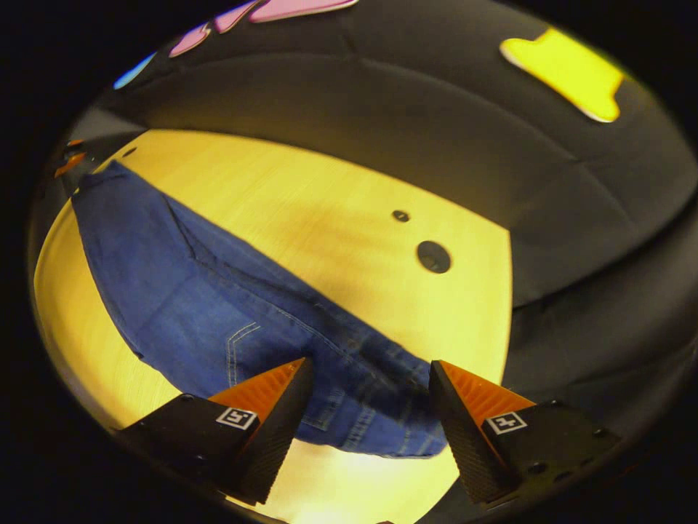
**Question:** From the camera's point of view, how much farther is the spot at pixel (x=227, y=177) than the spot at pixel (x=457, y=128)? Give it in millimetres. Tell me briefly.
**Answer:** Close to 85 mm.

**Question:** Depth check: which is nearer the camera, the spot at pixel (x=419, y=295) or the spot at pixel (x=301, y=291)? Tell me briefly.
**Answer:** The spot at pixel (x=301, y=291) is closest.

**Question:** In this picture, how far from the camera is the spot at pixel (x=321, y=269)? Give it in millimetres. Tell me briefly.
**Answer:** The depth is 246 mm.

**Question:** Is distance camera to the spot at pixel (x=361, y=339) smaller than 90 mm?
**Answer:** No.

**Question:** Tell me the distance from the camera to the spot at pixel (x=234, y=154). Give it in millimetres. Tell me briefly.
**Answer:** Approximately 345 mm.

